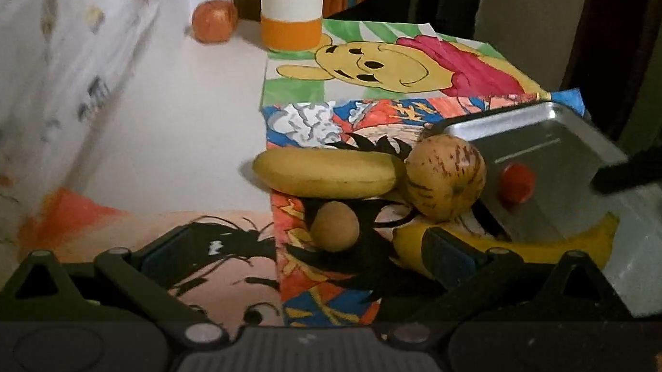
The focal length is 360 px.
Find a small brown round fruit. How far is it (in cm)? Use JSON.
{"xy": [335, 225], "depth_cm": 18.9}
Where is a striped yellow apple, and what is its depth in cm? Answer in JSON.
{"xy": [445, 177], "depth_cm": 19.9}
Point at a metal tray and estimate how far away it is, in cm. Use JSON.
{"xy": [559, 138], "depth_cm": 30.0}
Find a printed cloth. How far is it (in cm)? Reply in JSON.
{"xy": [41, 3], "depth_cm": 12.9}
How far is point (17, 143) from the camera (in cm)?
12.2
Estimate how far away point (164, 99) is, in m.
0.328
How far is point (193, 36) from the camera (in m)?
0.481
